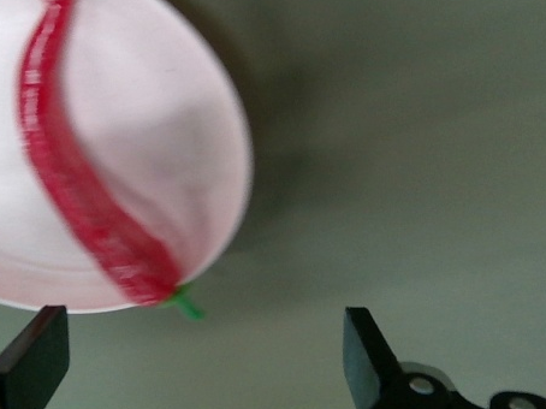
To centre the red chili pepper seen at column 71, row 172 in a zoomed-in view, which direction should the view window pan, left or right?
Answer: Left
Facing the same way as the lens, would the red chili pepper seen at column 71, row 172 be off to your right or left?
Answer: Left
